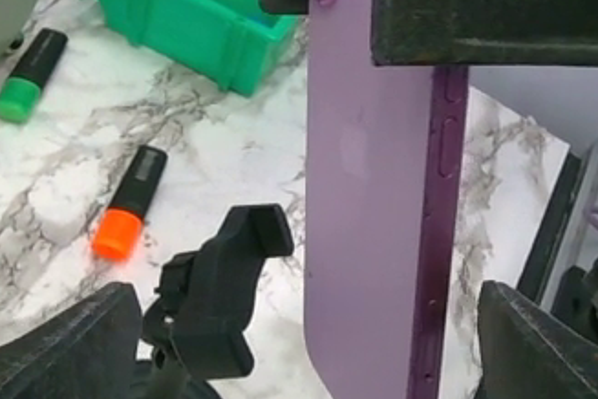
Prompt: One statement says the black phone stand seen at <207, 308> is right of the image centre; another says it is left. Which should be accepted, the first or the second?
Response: The second.

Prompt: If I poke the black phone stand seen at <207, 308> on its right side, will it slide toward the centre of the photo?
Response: No.

